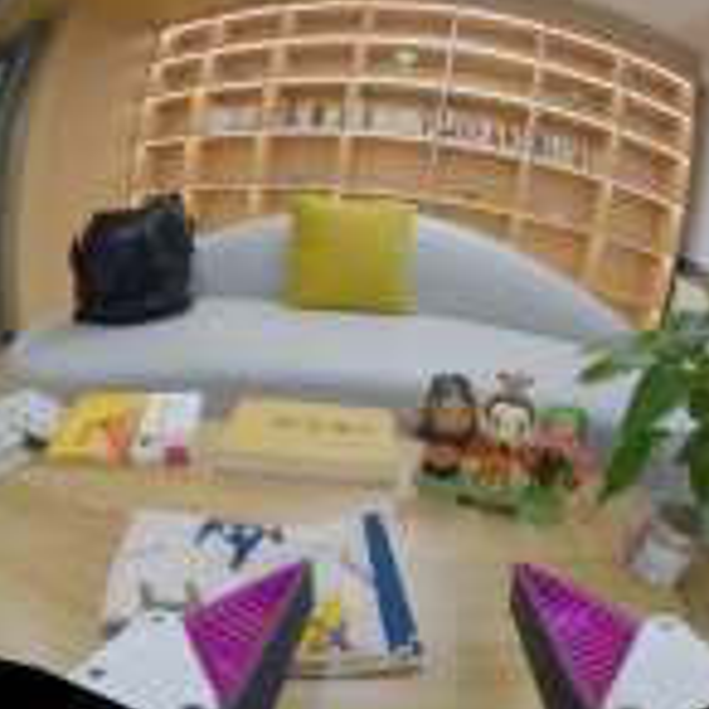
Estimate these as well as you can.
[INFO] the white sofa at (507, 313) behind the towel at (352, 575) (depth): 1.1 m
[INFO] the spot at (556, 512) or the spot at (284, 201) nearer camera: the spot at (556, 512)
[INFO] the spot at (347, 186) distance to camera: 2.6 m
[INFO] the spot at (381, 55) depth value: 2.3 m
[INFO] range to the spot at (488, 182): 2.5 m
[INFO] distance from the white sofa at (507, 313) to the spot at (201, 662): 1.4 m
